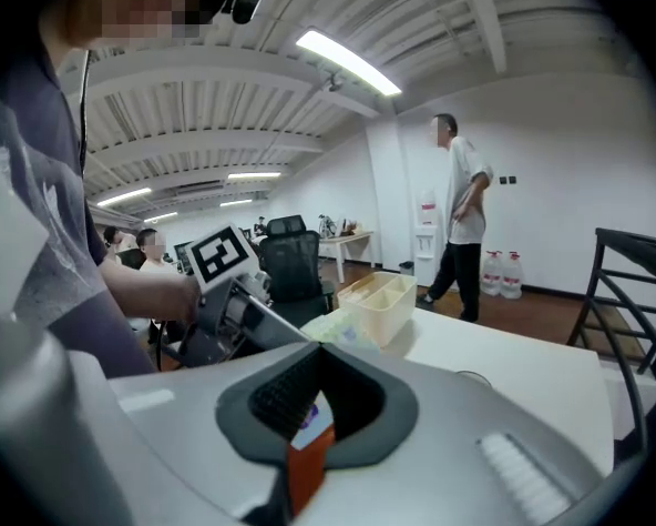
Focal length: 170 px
Question: I'd like the distance from the camera to point (399,259). (in m) Roughly is fine. Reply in plain English.
Answer: Along the camera's viewing axis, point (399,259) is 2.6 m out.

Question: Tell me the distance from the viewpoint to point (443,179). (in m) Roughly is fine. Reply in plain English.
Answer: Seen from the camera, point (443,179) lies at a depth of 1.8 m.

Question: Give a pixel on any container, and its distance along the optical axis in m.
Answer: (378,301), 0.5 m

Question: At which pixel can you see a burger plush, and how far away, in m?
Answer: I can't answer that: there isn't a burger plush in the photo.

